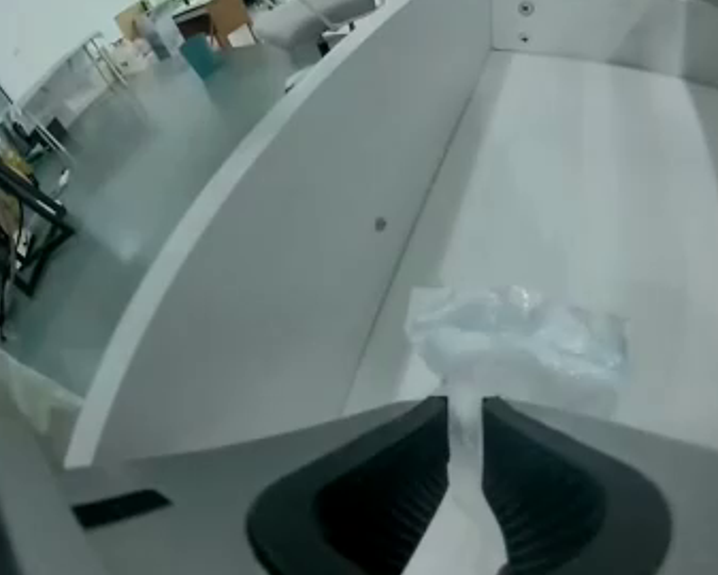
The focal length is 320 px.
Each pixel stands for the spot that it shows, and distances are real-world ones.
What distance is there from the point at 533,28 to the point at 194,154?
1.872 m

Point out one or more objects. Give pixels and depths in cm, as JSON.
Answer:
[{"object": "open white desk drawer", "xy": [631, 165], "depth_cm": 15.7}]

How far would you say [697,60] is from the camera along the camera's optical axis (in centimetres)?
13.8

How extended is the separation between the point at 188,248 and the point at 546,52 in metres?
0.347

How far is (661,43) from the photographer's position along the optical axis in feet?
0.494

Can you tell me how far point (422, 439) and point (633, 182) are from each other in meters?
0.207

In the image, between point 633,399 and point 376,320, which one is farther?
point 376,320

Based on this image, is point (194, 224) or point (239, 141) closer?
point (194, 224)

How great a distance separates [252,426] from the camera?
0.114m

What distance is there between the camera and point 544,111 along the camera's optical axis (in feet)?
0.661

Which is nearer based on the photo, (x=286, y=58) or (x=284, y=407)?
(x=284, y=407)

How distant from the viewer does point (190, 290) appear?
82 millimetres

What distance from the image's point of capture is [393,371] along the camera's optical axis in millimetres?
169

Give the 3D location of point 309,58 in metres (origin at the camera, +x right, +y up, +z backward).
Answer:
(-0.403, 1.436, -1.814)

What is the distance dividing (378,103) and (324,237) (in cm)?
6.3

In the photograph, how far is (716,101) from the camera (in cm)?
13.9

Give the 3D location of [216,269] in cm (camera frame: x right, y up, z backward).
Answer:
(-3.8, 0.4, -8.7)

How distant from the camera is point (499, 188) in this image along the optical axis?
0.187m
